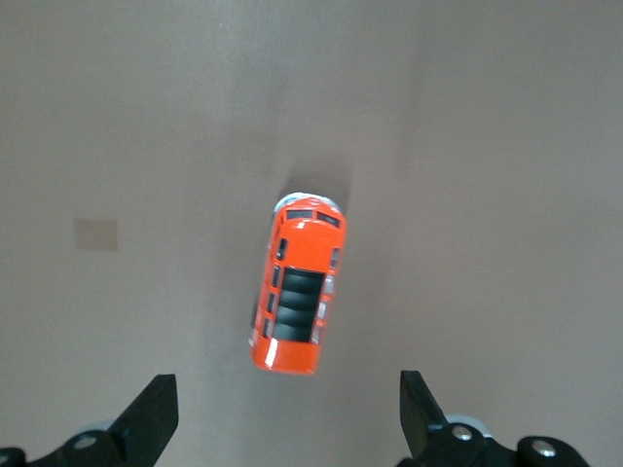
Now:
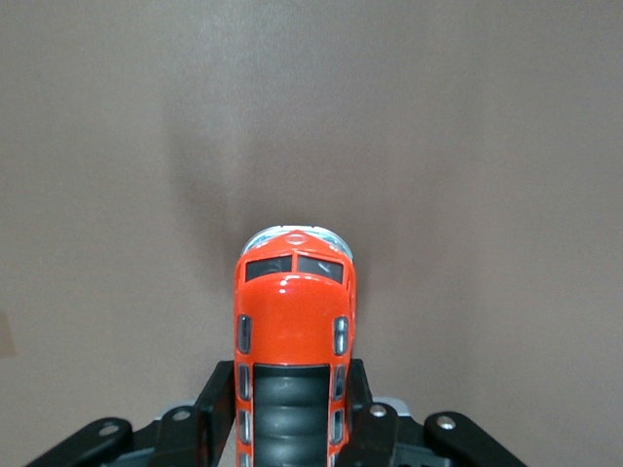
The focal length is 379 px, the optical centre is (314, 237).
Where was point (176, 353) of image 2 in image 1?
[223, 263]
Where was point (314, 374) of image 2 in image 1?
[316, 278]
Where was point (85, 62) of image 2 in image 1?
[204, 73]
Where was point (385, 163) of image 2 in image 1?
[372, 169]
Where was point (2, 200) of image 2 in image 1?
[133, 148]
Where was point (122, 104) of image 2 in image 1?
[221, 103]
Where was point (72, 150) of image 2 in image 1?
[184, 125]
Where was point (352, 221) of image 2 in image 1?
[346, 200]
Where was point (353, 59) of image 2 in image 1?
[365, 104]
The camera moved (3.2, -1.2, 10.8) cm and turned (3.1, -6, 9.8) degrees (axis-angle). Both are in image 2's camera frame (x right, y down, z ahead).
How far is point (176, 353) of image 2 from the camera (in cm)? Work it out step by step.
Match in image 1: (223, 263)
Lens distortion: small
With the camera's turn undone = (223, 263) rotated by (-3.1, 6, -9.8) degrees = (271, 295)
Disparity in x = 271 - 176 = 95 px
Pixels from centre = 271 - 314 = -43 px
Depth = (focal length × move right - pixels from centre × move ahead) / disparity = (379 × 3.2 - (-43) × 10.8) / 95 = (1212.8 - (-464.4)) / 95 = 1677.2 / 95 = 17.7 cm
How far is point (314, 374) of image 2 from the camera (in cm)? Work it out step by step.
Match in image 1: (316, 278)
Lens distortion: small
With the camera's turn undone = (316, 278) rotated by (-3.1, 6, -9.8) degrees = (365, 295)
Disparity in y = 295 - 374 = -79 px
Pixels from centre = 295 - 237 = 58 px
Depth = (focal length × move down - pixels from centre × move ahead) / disparity = (379 × (-1.2) - 58 × 10.8) / (-79) = (-454.8 - 626.4) / (-79) = -1081.2 / (-79) = 13.7 cm
